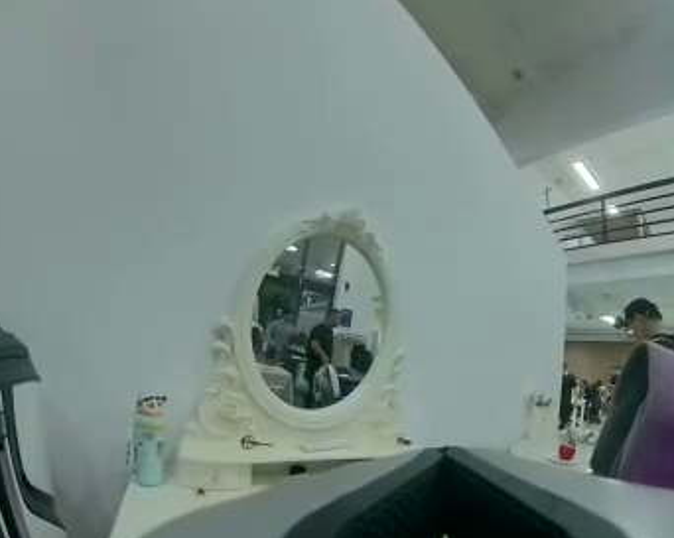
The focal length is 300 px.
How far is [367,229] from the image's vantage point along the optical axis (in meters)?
1.056

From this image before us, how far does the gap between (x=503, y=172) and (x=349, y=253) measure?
3.740 feet

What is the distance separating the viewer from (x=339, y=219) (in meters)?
1.003

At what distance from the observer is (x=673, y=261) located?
193.0 cm

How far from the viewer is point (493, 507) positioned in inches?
2.40

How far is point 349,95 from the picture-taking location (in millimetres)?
1128

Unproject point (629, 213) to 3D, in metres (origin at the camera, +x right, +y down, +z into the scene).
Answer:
(3.615, -0.866, 2.606)

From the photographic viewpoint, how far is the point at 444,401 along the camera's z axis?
1.088 metres

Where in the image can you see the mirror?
(306, 326)

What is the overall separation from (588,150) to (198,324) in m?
5.557

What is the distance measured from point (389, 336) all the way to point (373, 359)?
4.19 inches

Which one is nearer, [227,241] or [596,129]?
[227,241]

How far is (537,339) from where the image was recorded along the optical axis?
1460mm

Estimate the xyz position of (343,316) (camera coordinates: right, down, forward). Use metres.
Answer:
(0.021, 0.164, 1.046)

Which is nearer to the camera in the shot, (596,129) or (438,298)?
(438,298)

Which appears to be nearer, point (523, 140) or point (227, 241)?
point (227, 241)

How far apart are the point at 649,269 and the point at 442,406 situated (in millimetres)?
3322

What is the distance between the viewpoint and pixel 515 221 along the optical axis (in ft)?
4.969
